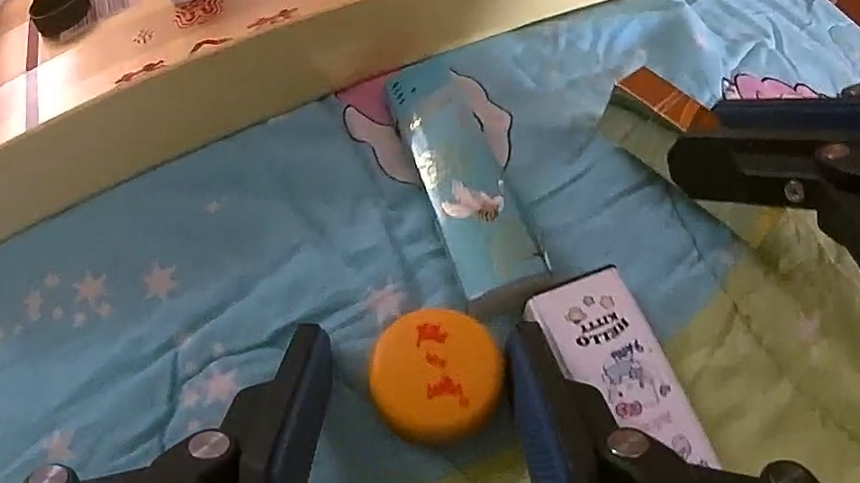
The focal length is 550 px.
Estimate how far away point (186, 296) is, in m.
0.13
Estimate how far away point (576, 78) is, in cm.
18.5
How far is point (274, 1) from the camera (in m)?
0.21
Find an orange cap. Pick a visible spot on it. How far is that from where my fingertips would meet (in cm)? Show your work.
Where the fingertips would meet: at (421, 339), depth ≈ 13.1 cm
Orange cap: at (435, 373), depth ≈ 11.2 cm
Forward = object depth − fingertip depth = 11.2 − 13.1 = -1.9 cm
Right of the fingertips ≈ 0.3 cm
Down from the fingertips ≈ 0.3 cm
Total distance = √(forward² + right² + down²) = √((-1.9)² + 0.3² + 0.3²) = 1.9 cm
